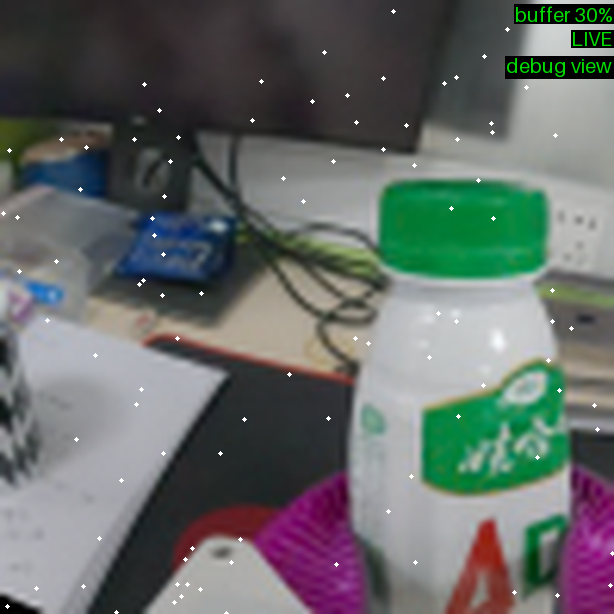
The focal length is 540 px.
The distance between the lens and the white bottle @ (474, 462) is 96 mm.
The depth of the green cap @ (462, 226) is 92 mm.
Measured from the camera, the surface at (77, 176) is 585 mm away.
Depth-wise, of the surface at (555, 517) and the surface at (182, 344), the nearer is the surface at (555, 517).
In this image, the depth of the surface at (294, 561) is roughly 101 mm.
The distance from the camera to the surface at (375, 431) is 106 mm.
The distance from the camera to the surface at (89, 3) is 432 mm.
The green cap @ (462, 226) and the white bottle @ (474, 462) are 44 mm apart.
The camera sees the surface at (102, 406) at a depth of 344 mm.
